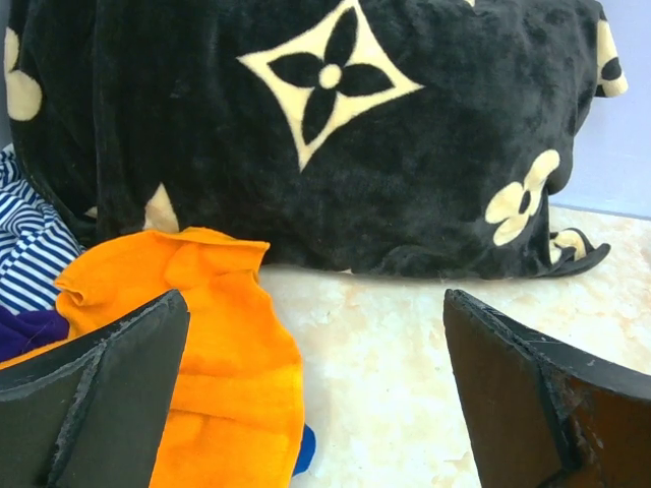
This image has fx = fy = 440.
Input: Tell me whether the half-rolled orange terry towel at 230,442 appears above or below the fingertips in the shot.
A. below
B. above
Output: A
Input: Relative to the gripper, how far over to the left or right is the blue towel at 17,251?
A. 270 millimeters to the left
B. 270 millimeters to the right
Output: A
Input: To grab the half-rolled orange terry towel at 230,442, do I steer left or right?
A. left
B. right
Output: A
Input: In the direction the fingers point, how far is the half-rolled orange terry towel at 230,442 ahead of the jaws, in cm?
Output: 1.7 centimeters
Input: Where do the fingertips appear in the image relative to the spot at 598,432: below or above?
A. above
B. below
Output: A
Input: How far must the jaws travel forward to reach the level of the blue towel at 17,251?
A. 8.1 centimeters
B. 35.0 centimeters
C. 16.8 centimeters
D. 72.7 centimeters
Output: C
